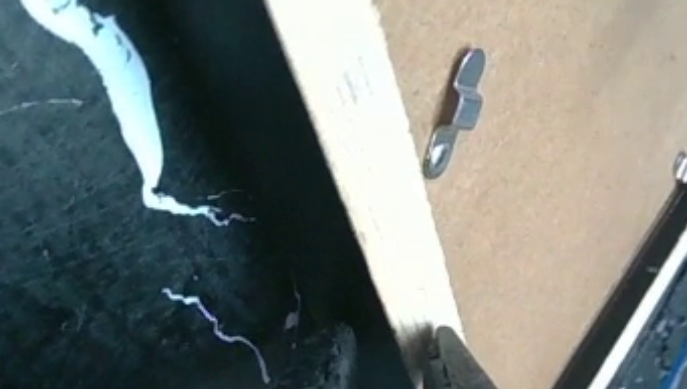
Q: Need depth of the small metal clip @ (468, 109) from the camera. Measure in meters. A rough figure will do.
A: Around 0.15 m.
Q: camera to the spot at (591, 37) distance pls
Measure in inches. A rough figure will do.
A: Around 7 in.
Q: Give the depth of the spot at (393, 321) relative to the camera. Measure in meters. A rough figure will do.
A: Around 0.13 m.
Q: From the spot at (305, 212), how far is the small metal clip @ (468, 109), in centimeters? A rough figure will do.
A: Around 4 cm.
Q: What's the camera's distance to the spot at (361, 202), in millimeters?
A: Around 116 mm.
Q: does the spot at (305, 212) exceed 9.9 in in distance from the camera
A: No.
